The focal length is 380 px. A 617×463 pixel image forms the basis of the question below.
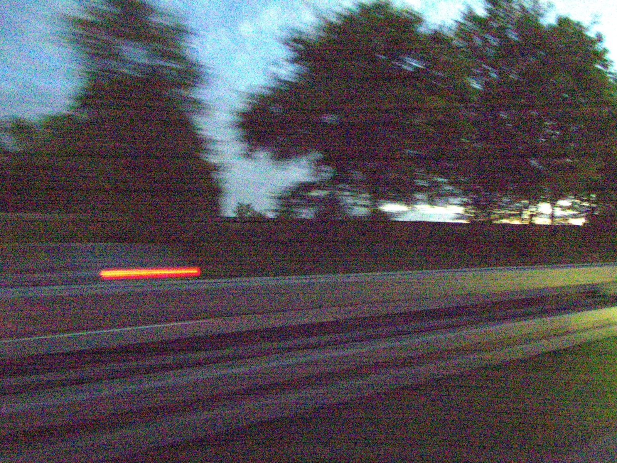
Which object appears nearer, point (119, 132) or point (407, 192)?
point (119, 132)

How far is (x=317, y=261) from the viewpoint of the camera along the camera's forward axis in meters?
17.7

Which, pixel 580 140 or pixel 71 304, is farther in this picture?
pixel 580 140

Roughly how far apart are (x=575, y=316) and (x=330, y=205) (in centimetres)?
1534

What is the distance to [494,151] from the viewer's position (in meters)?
24.6

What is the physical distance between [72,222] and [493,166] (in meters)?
23.2

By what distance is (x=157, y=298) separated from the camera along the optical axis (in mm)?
7430

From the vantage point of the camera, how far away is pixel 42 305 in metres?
6.59

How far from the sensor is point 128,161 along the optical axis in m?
14.6

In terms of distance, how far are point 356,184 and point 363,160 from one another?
96.8 inches

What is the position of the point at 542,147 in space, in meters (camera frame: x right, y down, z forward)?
(15.46, -5.30, 24.40)

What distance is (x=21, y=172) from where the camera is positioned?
60.9ft

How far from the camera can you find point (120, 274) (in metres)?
7.11

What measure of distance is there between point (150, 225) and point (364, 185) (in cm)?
1139

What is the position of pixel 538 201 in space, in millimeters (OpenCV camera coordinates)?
(16394, -2032, 26317)

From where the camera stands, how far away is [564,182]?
25.7m

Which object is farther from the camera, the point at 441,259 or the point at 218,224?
the point at 441,259

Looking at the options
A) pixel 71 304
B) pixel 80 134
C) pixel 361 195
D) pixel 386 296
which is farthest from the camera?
pixel 361 195

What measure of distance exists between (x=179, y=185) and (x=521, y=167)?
24.1 metres

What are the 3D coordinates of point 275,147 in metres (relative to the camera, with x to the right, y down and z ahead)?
(-1.62, -4.01, 19.07)

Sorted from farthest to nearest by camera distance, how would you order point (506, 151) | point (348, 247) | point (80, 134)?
point (506, 151), point (348, 247), point (80, 134)

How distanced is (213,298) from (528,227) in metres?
28.7

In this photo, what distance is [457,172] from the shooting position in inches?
981
